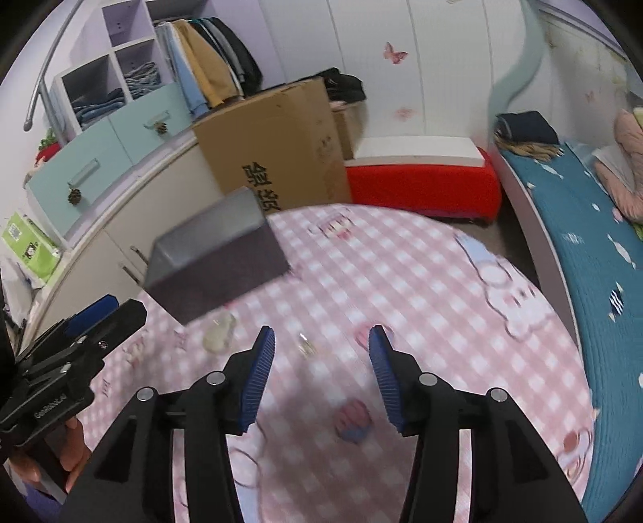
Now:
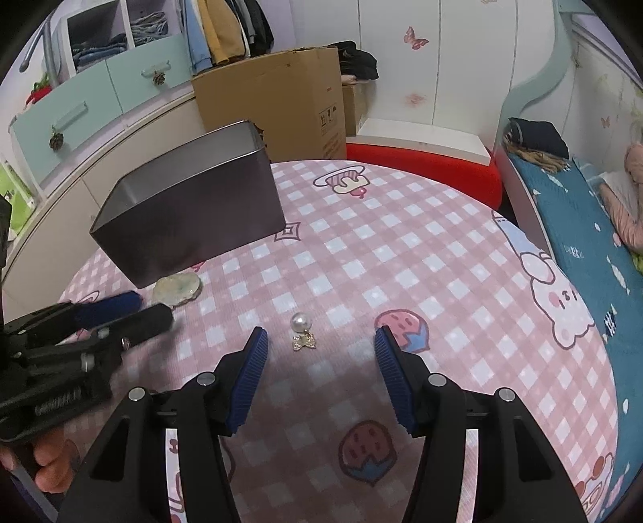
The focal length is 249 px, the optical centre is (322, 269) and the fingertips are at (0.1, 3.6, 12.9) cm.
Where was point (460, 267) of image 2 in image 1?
[421, 285]
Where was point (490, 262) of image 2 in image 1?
[447, 276]
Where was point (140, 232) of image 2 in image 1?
[182, 285]
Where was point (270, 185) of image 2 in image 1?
[273, 243]
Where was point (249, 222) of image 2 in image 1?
[262, 269]
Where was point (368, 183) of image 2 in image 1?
[351, 224]
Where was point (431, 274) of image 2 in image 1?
[396, 294]
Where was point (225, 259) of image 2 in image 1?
[248, 297]
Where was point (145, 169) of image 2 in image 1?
[174, 233]
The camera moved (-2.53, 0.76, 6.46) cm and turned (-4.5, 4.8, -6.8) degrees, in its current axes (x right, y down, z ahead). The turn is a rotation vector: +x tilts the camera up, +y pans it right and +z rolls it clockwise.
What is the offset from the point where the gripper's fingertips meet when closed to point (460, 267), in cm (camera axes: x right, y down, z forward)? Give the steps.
Match in image 1: (421, 285)
Lens distortion: too large to triangulate
Depth ≈ 15.0 cm
Right of the camera ≈ 9.3 cm
Down from the camera ≈ -0.1 cm
From the fingertips = (right, down, depth) - fingertips = (9.3, -0.1, 15.0) - (0.1, 3.6, 12.9) = (9.2, -3.7, 2.1) cm
Between the fingers? no
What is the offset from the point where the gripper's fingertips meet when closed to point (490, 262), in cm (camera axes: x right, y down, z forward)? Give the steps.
Match in image 1: (447, 276)
Lens distortion: too large to triangulate
Depth ≈ 14.9 cm
Right of the camera ≈ 12.1 cm
Down from the camera ≈ -0.5 cm
From the fingertips = (right, down, depth) - fingertips = (12.1, -0.5, 14.9) - (0.1, 3.6, 12.9) = (12.0, -4.1, 2.0) cm
Between the fingers? no
